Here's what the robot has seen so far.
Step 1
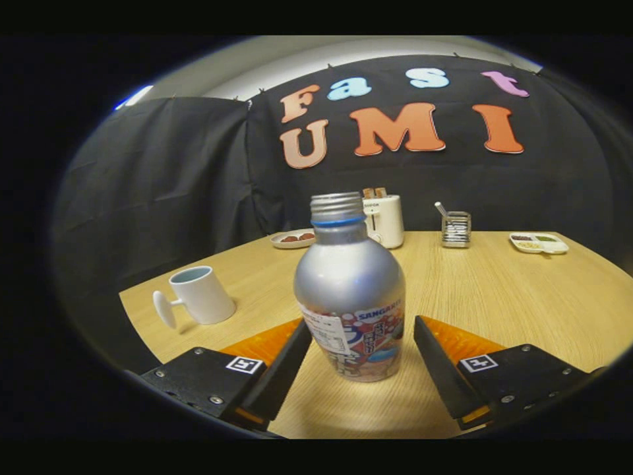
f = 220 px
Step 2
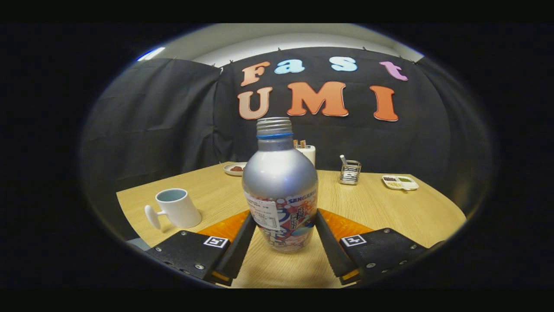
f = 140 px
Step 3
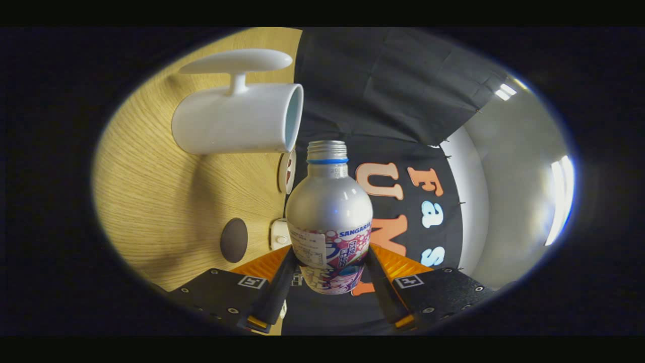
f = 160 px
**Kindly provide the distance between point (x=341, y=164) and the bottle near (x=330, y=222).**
4.3 cm

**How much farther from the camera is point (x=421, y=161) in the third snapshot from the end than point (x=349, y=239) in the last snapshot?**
62.1 cm

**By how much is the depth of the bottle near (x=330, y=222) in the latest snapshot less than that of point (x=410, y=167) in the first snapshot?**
65.9 cm

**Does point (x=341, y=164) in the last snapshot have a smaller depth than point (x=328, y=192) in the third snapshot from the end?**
yes

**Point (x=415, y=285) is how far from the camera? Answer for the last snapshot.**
6.5 cm

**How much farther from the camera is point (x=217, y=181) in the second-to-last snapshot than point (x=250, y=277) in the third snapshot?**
47.6 cm

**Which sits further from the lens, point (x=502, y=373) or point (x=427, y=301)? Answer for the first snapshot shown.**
point (x=427, y=301)

